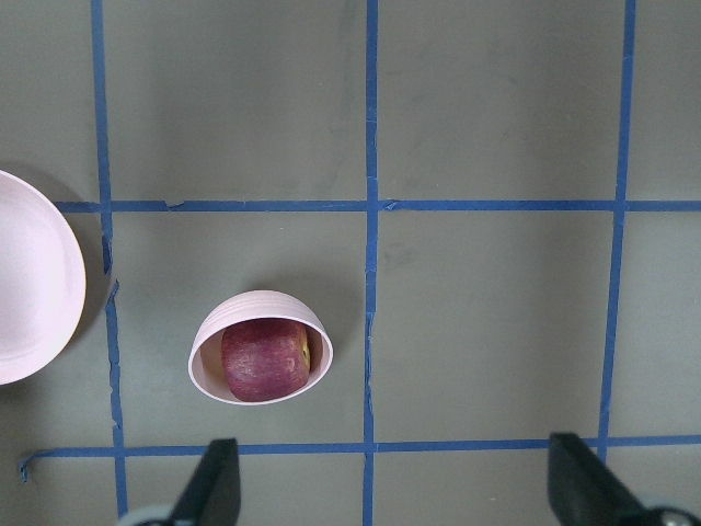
Relative to the TCP, is the apple off to the right? True or false? false
Tell me whether the bowl at column 42, row 267 is left or right of the end effector. left
How far past the fingertips, in the pointing direction, is the apple? Measure in cm. ~25 cm
what depth is the bowl at column 42, row 267 at
Measure in cm. ~47 cm
